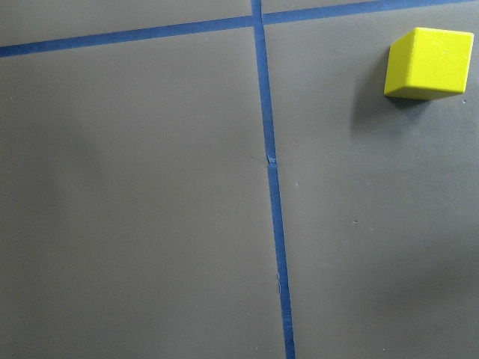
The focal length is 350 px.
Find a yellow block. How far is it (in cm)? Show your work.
Position in the image: (428, 65)
Edge pixels: (388, 60), (468, 68)
Size in pixels = sqrt((468 - 388)^2 + (68 - 60)^2) = 80 px
Physical size: about 6.5 cm
Depth = focal length * physical size / size in pixels = 350 * 6.5 / 80 = 28.4 cm
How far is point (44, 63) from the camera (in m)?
0.332
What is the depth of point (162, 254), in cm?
35.2
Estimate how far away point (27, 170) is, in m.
0.344
